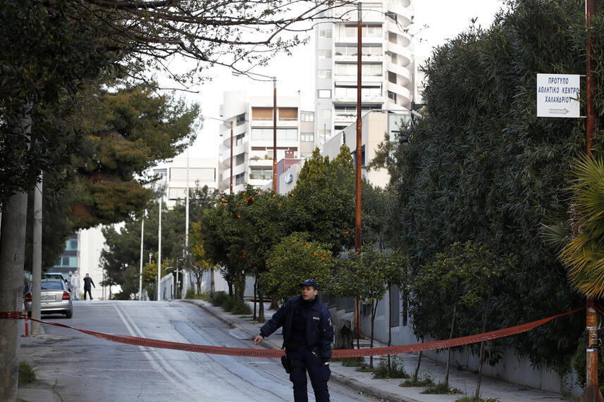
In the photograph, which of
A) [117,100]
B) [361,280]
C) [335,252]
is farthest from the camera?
[117,100]

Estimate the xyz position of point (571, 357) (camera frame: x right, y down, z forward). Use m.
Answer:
(4.44, 2.57, 14.56)

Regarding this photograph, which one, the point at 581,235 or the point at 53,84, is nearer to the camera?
the point at 53,84

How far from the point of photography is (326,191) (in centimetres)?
2797

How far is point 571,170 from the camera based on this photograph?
13.3 m

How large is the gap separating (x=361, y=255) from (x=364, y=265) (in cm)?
53

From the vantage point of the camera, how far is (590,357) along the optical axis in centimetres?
1294

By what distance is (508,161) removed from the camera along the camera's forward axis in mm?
15496

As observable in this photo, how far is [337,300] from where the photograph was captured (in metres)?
32.7

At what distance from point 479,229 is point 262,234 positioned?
12697mm

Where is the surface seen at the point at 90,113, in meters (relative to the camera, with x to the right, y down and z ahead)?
(-3.54, -1.46, 14.92)

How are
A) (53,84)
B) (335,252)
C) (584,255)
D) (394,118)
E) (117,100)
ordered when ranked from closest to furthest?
(53,84)
(584,255)
(335,252)
(117,100)
(394,118)

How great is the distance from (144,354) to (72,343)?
4.46 metres

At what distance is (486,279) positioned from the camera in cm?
1502

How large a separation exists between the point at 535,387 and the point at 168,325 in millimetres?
18535

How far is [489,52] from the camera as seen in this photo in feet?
54.0

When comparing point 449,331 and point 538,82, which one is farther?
point 449,331

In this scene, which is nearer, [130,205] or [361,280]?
[361,280]

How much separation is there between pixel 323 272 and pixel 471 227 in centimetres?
713

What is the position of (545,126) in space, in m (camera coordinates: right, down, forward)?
(3.90, -1.20, 14.22)

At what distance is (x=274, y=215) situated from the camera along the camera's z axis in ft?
94.8

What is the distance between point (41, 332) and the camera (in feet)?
93.2

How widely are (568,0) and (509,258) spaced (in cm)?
440
